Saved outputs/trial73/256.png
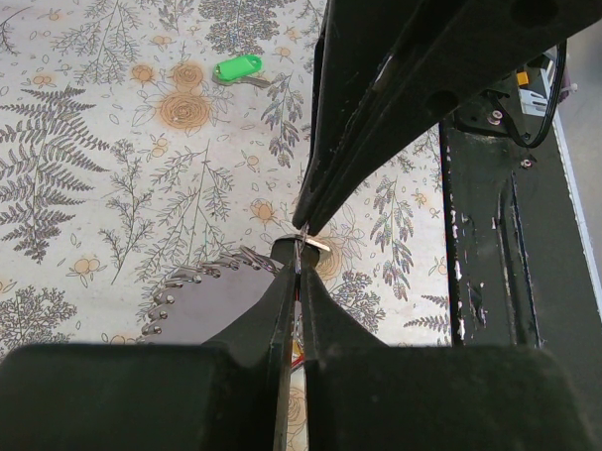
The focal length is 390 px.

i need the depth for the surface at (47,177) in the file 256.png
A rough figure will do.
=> Depth: 29cm.
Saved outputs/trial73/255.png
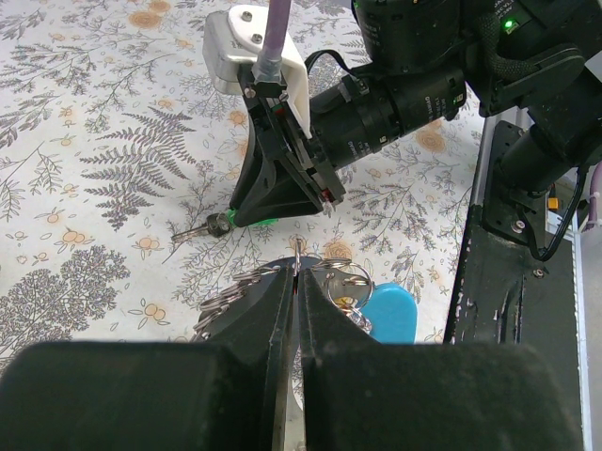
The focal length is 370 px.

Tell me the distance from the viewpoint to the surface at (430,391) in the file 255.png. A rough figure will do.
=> The camera is 3cm from the surface at (430,391) in the file 255.png.
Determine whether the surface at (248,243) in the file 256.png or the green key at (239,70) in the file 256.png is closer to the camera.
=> It's the surface at (248,243) in the file 256.png.
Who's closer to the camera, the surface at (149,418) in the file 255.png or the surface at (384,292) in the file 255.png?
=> Looks like the surface at (149,418) in the file 255.png.
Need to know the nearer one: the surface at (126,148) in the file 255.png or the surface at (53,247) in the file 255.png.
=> The surface at (53,247) in the file 255.png is nearer.
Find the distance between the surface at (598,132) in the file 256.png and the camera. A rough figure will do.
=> It's 39cm away.
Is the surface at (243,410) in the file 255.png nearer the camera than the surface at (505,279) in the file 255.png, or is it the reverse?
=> The surface at (243,410) in the file 255.png, it seems.
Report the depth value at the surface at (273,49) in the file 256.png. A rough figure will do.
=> The camera is 38cm from the surface at (273,49) in the file 256.png.
